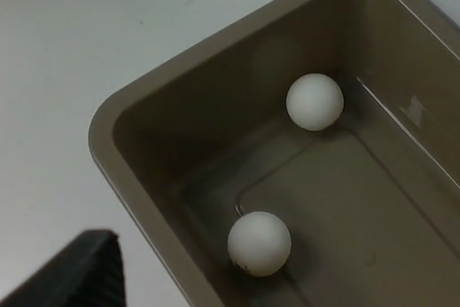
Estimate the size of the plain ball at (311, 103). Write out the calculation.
Actual span: about 4.0 cm
Edge pixels: (294, 122), (334, 81)
Apparent span = sqrt((334 - 294)^2 + (122 - 81)^2) = 57 px
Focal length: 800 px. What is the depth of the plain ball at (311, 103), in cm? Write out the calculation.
Distance = focal length * actual span / apparent span = 800 * 4.0 / 57 = 56.1 cm
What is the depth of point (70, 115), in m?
0.58
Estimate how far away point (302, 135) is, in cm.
57.6
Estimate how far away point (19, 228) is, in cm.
53.9
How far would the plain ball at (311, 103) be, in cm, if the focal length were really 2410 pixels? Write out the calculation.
Distance = focal length * actual span / apparent span = 2410 * 4.0 / 57 = 169.1 cm
